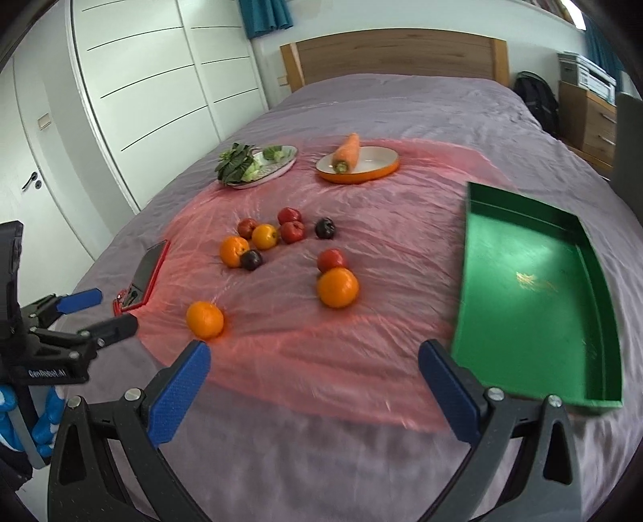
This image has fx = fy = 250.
depth of the spot at (228, 225)
Answer in m. Number only.
Answer:
0.398
Depth of the spot at (496, 344) from the viewer? Answer in m. Number only.
Answer:
0.173
Does the camera see the spot at (169, 277) at a greater distance than the spot at (342, 280)?
Answer:
Yes
What's the camera's distance to the spot at (407, 349)? Answer in m. Number only.
Answer:
0.194
Where along the depth axis is the spot at (271, 416), counting from the camera? Answer in m. Number only.
Answer:
0.179
i need the depth for the spot at (218, 445)
Answer in m. Number only.
Answer:
0.165
